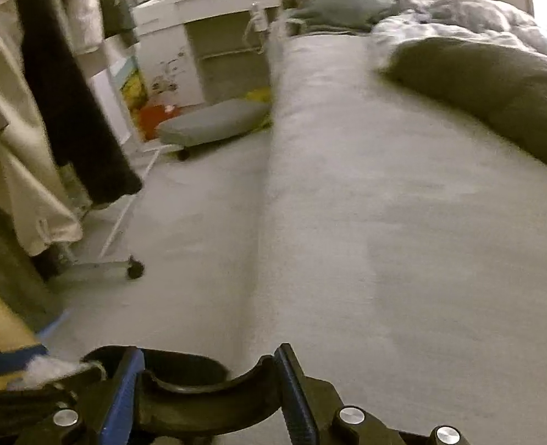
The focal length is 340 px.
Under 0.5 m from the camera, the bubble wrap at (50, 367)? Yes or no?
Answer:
yes
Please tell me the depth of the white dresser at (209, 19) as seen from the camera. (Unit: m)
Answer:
1.466
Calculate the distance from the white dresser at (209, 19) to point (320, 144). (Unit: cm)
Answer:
148.2
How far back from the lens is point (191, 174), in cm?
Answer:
123.5
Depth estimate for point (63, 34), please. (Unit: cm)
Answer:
44.8
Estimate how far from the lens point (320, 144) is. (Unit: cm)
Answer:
37.2
